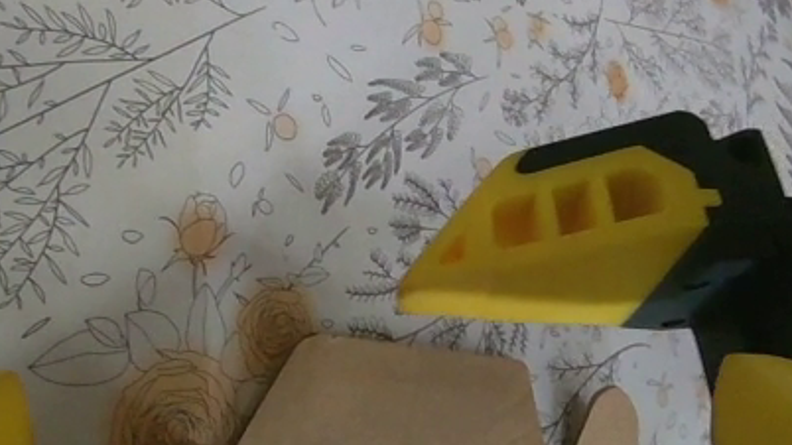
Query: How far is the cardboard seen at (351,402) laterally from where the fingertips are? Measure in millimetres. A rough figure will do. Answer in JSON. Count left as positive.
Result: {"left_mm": 2}
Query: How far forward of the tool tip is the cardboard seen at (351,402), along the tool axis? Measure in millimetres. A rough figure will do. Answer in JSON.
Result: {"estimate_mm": 106}
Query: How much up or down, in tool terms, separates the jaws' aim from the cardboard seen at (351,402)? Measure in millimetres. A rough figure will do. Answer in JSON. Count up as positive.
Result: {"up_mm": -111}
